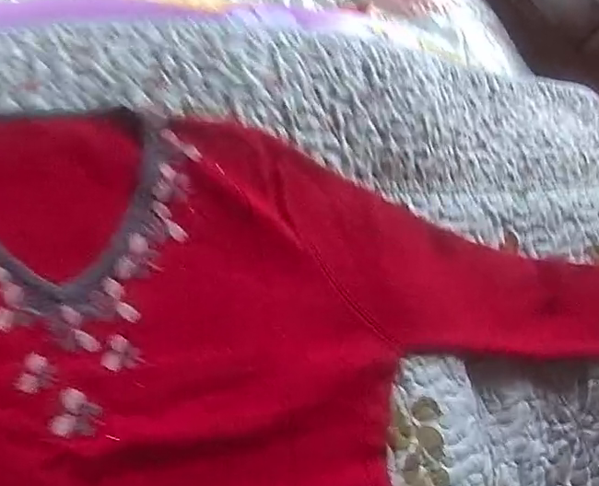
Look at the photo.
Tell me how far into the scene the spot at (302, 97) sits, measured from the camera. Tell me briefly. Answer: 49.6 cm, roughly.
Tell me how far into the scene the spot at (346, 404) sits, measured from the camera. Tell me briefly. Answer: 39.8 cm, roughly.
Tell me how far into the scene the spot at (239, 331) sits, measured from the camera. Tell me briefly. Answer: 39.0 cm, roughly.
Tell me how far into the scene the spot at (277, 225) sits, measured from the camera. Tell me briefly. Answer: 43.9 cm, roughly.
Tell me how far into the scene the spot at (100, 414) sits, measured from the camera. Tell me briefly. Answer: 32.2 cm, roughly.
